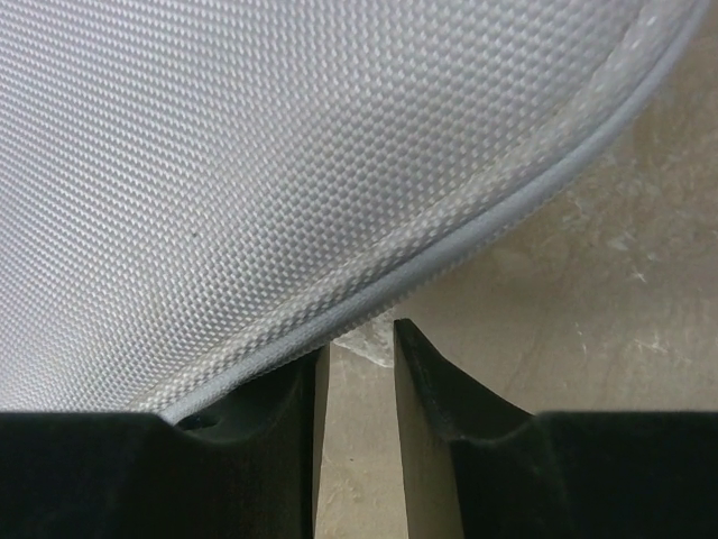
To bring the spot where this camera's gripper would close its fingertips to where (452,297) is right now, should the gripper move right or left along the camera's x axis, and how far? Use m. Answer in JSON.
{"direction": "right", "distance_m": 0.032}

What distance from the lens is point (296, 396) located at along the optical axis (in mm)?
89

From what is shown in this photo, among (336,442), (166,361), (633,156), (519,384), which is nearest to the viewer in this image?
(166,361)

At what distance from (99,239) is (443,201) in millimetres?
70

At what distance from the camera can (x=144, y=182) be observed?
0.10 m

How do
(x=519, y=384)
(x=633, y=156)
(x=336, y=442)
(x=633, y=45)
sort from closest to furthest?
(x=633, y=45) < (x=633, y=156) < (x=519, y=384) < (x=336, y=442)

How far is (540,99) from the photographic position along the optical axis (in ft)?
0.26

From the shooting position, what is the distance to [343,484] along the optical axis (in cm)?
20.1

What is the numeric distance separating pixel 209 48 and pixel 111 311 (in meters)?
0.06

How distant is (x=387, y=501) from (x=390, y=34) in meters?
0.18

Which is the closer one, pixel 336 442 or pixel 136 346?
pixel 136 346

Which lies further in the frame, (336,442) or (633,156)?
(336,442)

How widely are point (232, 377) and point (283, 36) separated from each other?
63 millimetres

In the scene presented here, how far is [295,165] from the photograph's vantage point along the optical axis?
87mm

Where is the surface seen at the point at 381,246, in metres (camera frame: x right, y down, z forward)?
(0.004, -0.004, 0.085)

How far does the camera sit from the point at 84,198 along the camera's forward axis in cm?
10.1

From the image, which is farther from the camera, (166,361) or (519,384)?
(519,384)

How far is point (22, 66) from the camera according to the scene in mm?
103

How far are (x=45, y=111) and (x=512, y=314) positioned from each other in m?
0.14

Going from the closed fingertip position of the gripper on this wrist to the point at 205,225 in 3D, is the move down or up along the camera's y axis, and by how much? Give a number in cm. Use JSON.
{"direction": "up", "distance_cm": 2.6}

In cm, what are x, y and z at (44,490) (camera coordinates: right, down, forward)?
(-2.0, 1.4, 3.1)

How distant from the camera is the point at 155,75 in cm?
9.3

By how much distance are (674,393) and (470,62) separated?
13.5 centimetres

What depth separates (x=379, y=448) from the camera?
19.2 centimetres

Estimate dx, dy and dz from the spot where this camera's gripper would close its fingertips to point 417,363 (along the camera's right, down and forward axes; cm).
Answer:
(1.2, 0.2, -4.6)

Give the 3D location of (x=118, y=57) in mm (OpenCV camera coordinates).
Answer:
(-47, -41, 95)

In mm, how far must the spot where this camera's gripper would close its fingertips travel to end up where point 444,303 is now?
37
